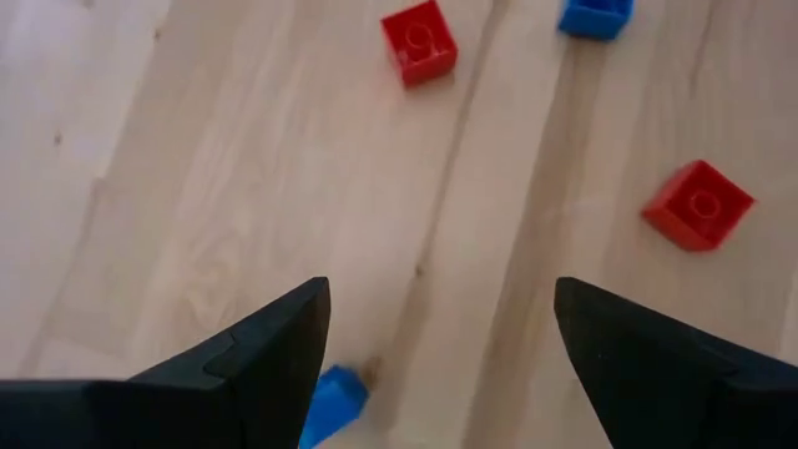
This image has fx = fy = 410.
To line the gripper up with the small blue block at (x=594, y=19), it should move 89 mm to the right and 87 mm up.
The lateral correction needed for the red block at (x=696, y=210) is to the right.
